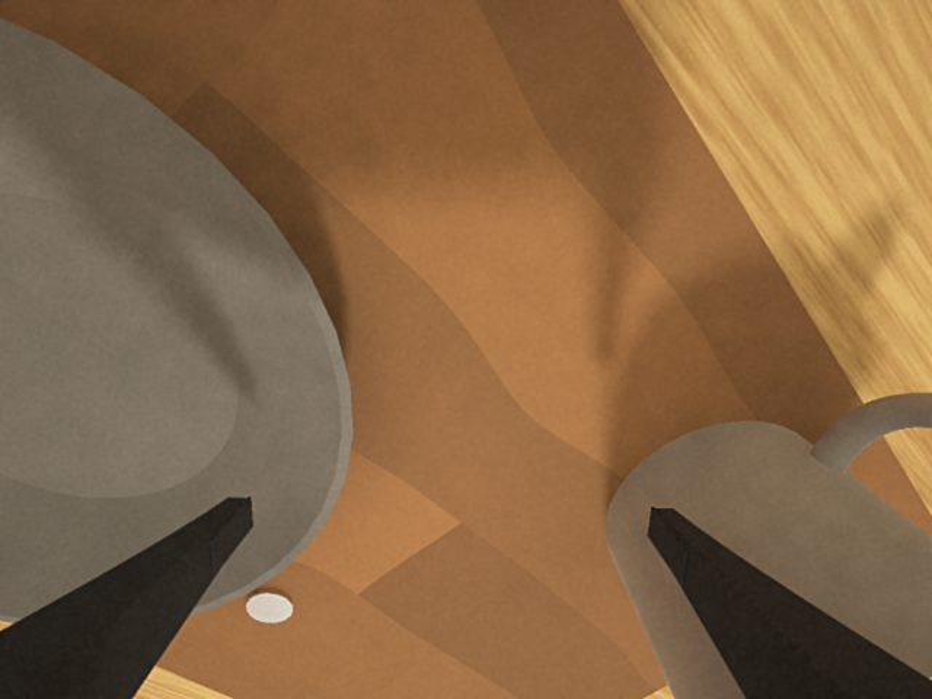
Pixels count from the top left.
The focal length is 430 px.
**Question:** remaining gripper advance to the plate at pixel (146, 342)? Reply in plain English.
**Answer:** Around 1.9 centimetres to go.

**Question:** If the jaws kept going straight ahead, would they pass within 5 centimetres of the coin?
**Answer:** No.

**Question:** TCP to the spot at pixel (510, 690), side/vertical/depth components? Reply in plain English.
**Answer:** Head 2.7 centimetres right, 14.3 centimetres down and 7.2 centimetres forward.

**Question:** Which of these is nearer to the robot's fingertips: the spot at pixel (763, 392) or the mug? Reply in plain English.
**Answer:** The mug is the closer one.

